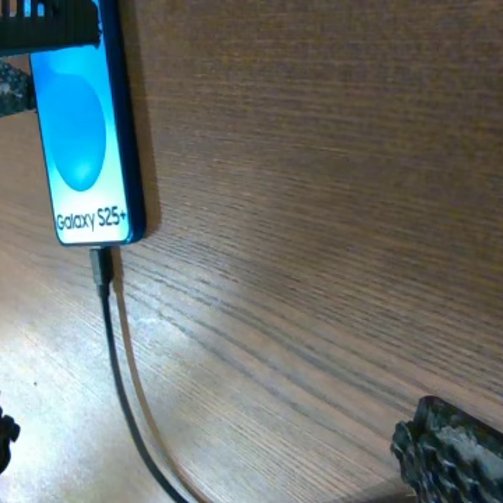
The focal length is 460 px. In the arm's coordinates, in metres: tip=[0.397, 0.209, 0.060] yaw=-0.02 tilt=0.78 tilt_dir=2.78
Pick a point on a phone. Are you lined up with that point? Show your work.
Phone: pixel (85, 123)
Where the gripper would land if it went straight down: (357, 330)
Error right in the image ≈ -0.133 m
Error up in the image ≈ 0.069 m
Image right, in the arm's axes = (cos(yaw), sin(yaw)) = (cos(-0.02), sin(-0.02)) = (1.000, -0.020)
Image up, in the arm's axes = (-sin(yaw), cos(yaw)) = (0.020, 1.000)
Move = error right · image right + error up · image up = -0.133 · (1.000, -0.020) + 0.069 · (0.020, 1.000) = (-0.132, 0.072) m
Target = tip + move = (0.397, 0.209) + (-0.132, 0.072) = (0.265, 0.281) m
Distance to move = √((-0.132)² + 0.072²) = 0.150 m
Lined up (within 0.02 m)? 0.150 ≥ 0.02, so no
